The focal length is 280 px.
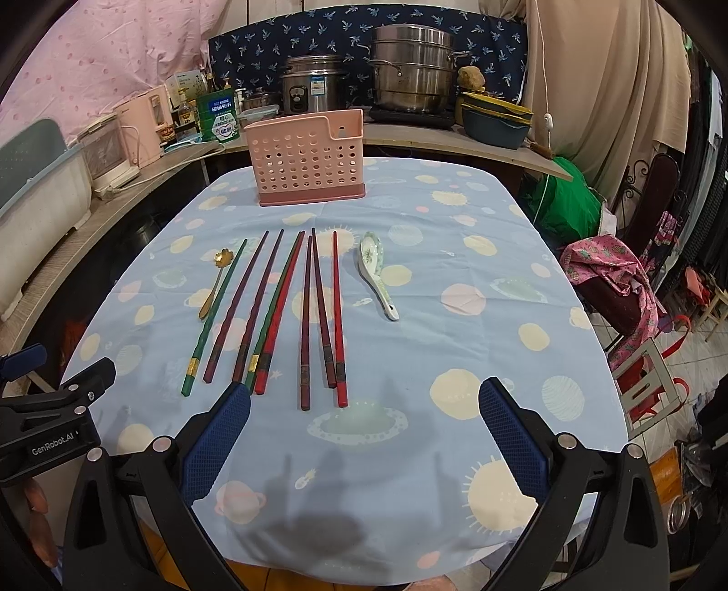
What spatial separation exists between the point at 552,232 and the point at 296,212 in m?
0.88

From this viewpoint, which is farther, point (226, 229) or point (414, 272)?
point (226, 229)

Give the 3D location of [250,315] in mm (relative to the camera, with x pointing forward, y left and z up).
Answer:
(270, 117, -10)

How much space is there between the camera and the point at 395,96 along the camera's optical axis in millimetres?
708

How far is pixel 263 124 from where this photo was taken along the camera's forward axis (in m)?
0.34

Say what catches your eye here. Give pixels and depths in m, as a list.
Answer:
- white ceramic spoon (378, 273): 0.313 m
- blue planet-print cloth (478, 328): 0.259 m
- small gold spoon (216, 282): 0.314 m
- pink perforated utensil holder (310, 160): 0.390 m
- rice cooker (314, 87): 0.748 m

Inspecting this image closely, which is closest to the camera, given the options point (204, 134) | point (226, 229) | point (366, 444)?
point (366, 444)

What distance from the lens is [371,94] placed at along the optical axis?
100.7 centimetres

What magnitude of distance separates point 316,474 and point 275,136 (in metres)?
0.43

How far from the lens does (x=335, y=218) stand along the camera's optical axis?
0.39 m

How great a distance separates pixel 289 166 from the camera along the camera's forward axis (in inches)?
15.57

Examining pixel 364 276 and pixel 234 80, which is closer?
pixel 364 276

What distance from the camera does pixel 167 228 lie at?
0.42 m

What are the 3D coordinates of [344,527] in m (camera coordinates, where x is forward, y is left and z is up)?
(0.146, 0.015, -0.150)

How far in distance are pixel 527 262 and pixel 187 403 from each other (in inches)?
16.70

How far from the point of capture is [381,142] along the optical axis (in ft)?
2.08

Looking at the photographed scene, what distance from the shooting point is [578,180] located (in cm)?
73.2

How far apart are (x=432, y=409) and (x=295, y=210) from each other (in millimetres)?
359
